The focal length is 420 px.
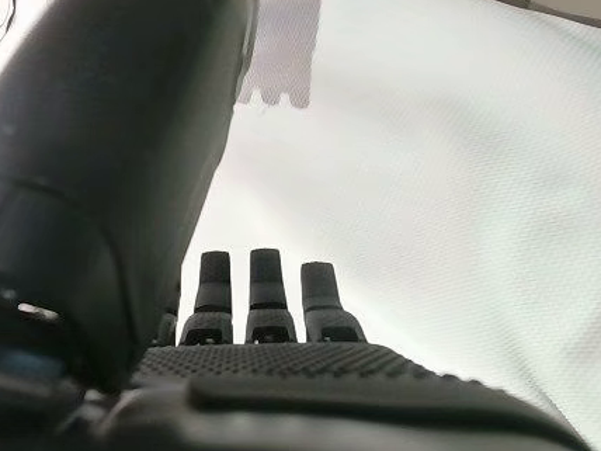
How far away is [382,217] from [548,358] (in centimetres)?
13.5

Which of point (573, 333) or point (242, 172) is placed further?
point (242, 172)

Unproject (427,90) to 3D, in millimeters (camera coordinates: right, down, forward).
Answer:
(91, -100, 350)

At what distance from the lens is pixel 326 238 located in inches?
14.50

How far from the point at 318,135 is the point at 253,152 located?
64mm

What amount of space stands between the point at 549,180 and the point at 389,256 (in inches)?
4.24

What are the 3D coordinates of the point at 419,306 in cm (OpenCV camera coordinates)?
(8.5, 6.0, 34.0)

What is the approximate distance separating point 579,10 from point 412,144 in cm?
19.7

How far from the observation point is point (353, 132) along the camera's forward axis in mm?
364

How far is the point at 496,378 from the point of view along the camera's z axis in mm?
318

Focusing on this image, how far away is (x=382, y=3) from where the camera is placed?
14.71 inches

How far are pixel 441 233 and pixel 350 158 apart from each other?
0.09 metres

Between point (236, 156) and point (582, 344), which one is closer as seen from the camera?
point (582, 344)

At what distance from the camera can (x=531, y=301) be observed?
30.5 centimetres

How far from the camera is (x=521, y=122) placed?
0.33m

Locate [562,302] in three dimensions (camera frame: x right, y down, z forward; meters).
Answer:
(0.155, 0.048, 0.298)

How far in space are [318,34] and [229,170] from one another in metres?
0.14

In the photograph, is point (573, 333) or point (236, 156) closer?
point (573, 333)

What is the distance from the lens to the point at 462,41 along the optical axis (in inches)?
13.75

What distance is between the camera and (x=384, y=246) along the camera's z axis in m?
0.35

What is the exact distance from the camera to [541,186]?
0.31 metres
